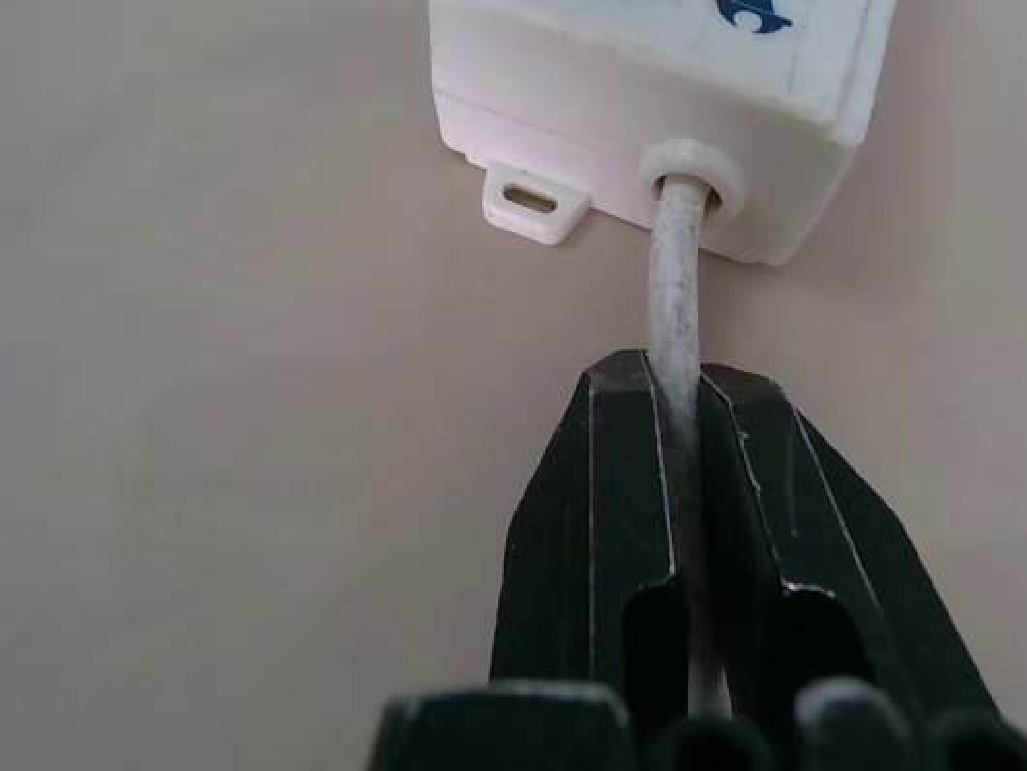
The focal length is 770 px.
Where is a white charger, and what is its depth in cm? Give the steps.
Location: (655, 10)
Edge pixels: (433, 55), (882, 55)
Apparent size = 882 - 433 = 449 px
Actual size ≈ 6.0 cm
Distance from the camera = focal length · actual size / apparent size = 770 · 6.0 / 449 = 10.3 cm
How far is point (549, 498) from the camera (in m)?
0.066
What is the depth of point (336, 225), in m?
0.118
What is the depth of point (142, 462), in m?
0.098
